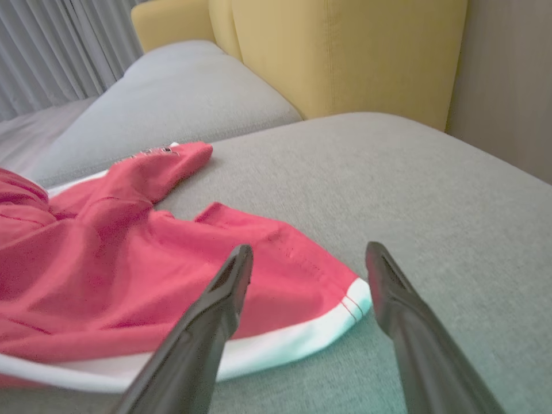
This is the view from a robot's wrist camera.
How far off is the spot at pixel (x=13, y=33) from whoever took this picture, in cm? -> From the viewpoint of this photo, the spot at pixel (x=13, y=33) is 283.5 cm away.
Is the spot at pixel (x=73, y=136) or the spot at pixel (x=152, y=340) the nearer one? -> The spot at pixel (x=73, y=136) and the spot at pixel (x=152, y=340) differ in depth, and the closer of them is the spot at pixel (x=152, y=340).
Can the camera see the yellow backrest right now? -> Yep.
